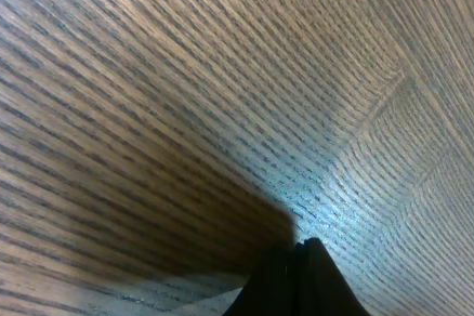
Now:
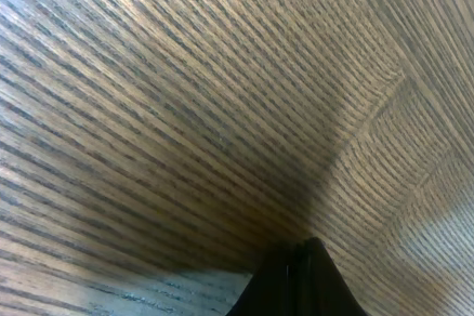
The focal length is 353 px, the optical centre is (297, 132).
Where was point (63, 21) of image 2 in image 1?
[61, 20]
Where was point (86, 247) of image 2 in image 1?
[84, 248]
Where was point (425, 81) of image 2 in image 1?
[425, 81]
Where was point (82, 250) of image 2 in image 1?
[81, 252]
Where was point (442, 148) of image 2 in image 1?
[440, 148]
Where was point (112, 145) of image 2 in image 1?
[110, 146]
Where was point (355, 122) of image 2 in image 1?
[355, 122]
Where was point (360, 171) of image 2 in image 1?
[360, 171]
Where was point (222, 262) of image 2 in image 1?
[221, 262]
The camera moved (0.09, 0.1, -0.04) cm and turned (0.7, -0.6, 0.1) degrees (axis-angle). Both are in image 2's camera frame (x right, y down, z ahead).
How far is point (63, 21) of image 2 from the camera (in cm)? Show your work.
Same point in image 1: (61, 20)
Lens distortion: small
Without the rotation = (61, 20) rotated by (-0.7, 0.6, -0.1) degrees = (67, 26)
Parallax in y = 26 − 21 = 5 px, too small to triangulate
Depth by eye ≈ 5.9 cm
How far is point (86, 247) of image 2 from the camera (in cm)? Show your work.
Same point in image 1: (84, 248)
Lens distortion: small
Without the rotation = (84, 248) rotated by (-0.7, 0.6, -0.1) degrees = (88, 252)
Parallax in y = 252 − 247 = 5 px, too small to triangulate
Depth by eye ≈ 7.1 cm
